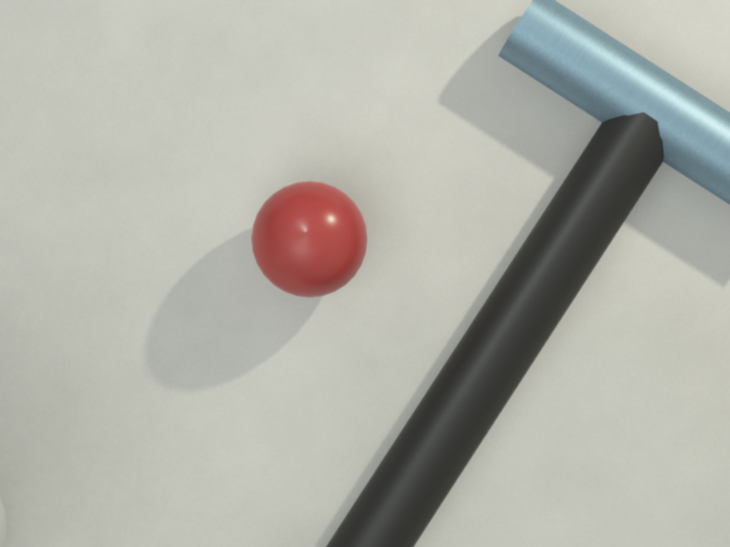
- the ball seen at column 309, row 238 camera depth: 68.0 cm.
- camera-to-point at column 372, row 362 distance: 71.7 cm.
- depth at the point at column 1, row 326: 71.8 cm.
- point-to-point distance the ball seen at column 309, row 238–the point at column 602, row 44: 12.1 cm.
- camera range to the point at column 245, row 81: 72.4 cm.
- the point at column 607, row 87 distance from viewpoint: 69.8 cm.
- the point at column 726, row 145 distance from lens: 69.5 cm.
- the point at column 602, row 44 z-depth: 70.0 cm.
